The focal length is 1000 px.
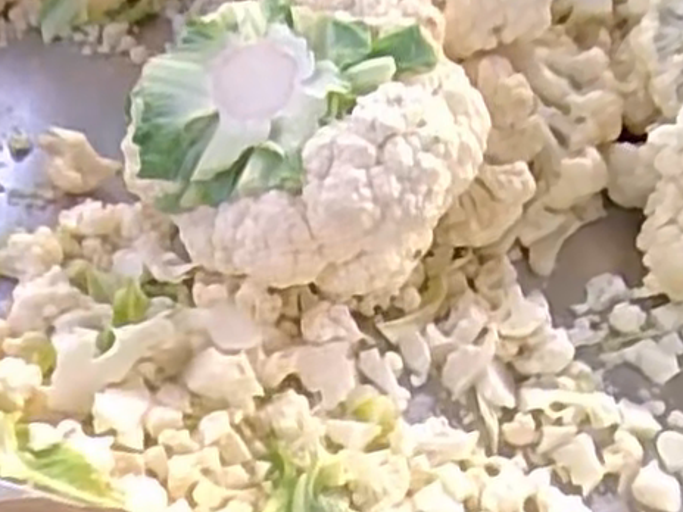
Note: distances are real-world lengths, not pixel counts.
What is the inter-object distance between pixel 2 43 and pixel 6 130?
91 mm

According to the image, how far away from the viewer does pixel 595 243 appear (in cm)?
68.5

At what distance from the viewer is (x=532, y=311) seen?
57.6 centimetres

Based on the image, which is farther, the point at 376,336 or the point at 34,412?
the point at 376,336

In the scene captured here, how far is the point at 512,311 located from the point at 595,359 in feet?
0.202

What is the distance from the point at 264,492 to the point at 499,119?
264 millimetres

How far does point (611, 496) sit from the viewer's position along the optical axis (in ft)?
1.761

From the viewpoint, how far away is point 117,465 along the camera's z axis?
49.6 cm

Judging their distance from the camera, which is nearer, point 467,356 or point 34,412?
point 34,412

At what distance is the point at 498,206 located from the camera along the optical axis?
23.58 inches

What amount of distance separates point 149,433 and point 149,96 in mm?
182

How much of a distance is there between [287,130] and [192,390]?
0.479 feet

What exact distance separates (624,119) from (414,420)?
10.02 inches

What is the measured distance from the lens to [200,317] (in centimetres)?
55.1

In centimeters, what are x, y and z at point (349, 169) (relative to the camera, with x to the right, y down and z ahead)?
(0.4, -4.2, 48.3)

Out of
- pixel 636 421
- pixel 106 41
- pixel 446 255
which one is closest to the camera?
pixel 636 421

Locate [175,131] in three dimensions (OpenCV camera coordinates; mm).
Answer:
(-89, -67, 537)

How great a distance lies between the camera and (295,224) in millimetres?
505

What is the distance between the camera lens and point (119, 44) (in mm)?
712

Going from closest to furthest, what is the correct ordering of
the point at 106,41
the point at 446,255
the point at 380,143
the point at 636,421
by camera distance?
1. the point at 380,143
2. the point at 636,421
3. the point at 446,255
4. the point at 106,41

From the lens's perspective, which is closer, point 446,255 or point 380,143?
point 380,143

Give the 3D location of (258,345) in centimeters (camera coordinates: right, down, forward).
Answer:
(-4.5, 4.9, 54.2)

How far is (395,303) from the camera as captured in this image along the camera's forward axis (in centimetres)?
59.8
